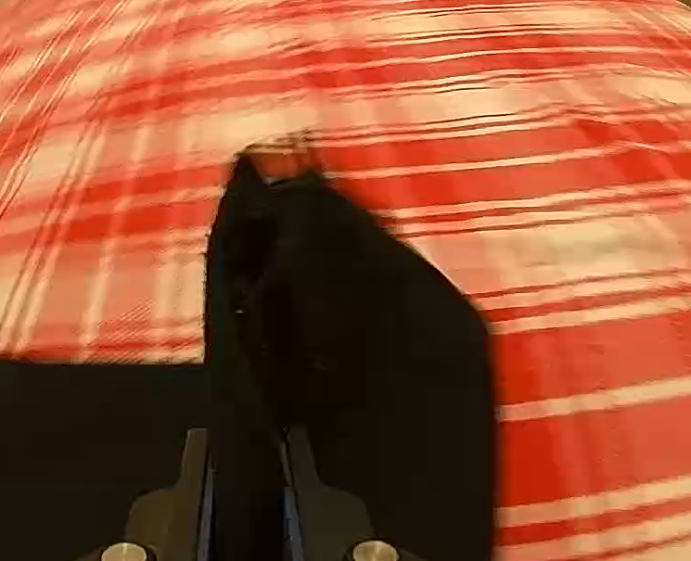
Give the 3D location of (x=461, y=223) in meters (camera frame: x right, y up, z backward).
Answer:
(0.059, 0.028, -0.286)

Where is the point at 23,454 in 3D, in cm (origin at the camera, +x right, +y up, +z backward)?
(-13.1, -7.3, -20.3)

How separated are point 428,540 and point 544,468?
0.050m

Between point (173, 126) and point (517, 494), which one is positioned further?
point (173, 126)

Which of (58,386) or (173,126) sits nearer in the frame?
(58,386)

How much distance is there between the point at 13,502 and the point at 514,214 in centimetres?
26.8

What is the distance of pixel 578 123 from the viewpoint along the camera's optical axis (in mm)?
345

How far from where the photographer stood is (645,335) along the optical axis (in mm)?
228

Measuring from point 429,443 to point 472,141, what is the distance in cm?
20.4

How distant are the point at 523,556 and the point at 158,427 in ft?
0.475

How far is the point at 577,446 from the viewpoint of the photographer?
19.5cm

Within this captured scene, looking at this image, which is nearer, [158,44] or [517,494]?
[517,494]

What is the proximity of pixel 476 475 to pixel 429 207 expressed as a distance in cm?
14.9

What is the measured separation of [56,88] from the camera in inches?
19.23

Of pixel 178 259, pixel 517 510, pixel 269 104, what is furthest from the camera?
pixel 269 104

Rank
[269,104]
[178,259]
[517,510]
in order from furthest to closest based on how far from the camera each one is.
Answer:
1. [269,104]
2. [178,259]
3. [517,510]

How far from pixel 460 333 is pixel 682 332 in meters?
0.106

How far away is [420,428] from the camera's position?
203 mm

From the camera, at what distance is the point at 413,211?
0.970 ft

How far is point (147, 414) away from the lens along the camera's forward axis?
0.715 ft

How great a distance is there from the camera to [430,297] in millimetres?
242

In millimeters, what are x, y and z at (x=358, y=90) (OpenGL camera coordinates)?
(12, 135, -396)

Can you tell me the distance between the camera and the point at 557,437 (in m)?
0.199
